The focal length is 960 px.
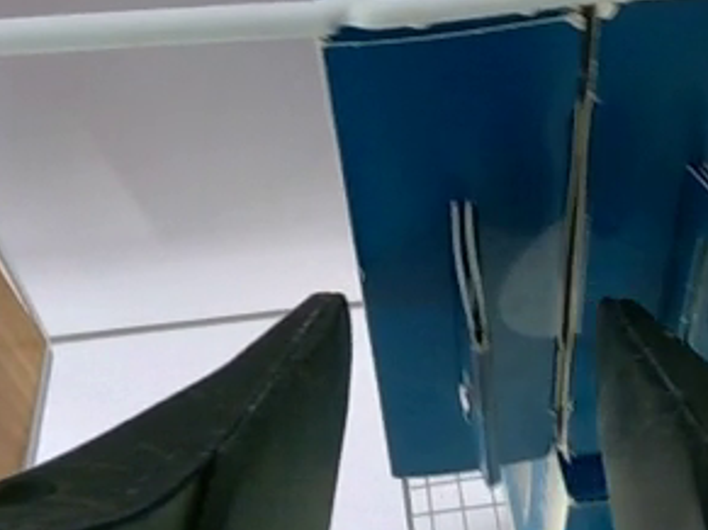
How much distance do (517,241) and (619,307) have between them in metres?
0.02

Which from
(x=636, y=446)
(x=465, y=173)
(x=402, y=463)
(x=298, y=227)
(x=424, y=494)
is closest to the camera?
(x=636, y=446)

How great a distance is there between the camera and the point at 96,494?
78mm

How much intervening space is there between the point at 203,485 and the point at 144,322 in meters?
0.40

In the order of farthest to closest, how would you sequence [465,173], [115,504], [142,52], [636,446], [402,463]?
1. [142,52]
2. [402,463]
3. [465,173]
4. [636,446]
5. [115,504]

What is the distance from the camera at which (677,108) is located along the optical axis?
128 mm

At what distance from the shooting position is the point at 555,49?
0.12 metres

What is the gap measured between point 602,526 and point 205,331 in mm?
288

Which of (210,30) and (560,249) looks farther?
(560,249)

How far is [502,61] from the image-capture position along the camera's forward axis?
0.390 ft

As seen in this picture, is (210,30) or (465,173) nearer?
(210,30)

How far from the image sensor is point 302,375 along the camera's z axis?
0.388ft

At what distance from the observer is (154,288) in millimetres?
475

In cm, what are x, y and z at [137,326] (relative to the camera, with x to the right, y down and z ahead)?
(-10.0, 2.8, 47.0)

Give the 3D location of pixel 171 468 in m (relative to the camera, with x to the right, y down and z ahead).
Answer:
(-0.015, 0.017, 0.085)

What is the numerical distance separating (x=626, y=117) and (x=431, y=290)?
0.139 ft

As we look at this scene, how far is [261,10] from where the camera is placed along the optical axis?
11.2cm

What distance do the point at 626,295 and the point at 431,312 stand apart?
0.03 meters

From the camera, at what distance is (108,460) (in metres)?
0.09

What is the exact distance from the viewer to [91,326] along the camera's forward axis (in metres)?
0.47

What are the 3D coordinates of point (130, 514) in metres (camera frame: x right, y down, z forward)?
(-0.015, 0.017, 0.070)

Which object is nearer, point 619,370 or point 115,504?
point 115,504

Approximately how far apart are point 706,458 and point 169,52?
12.59 inches
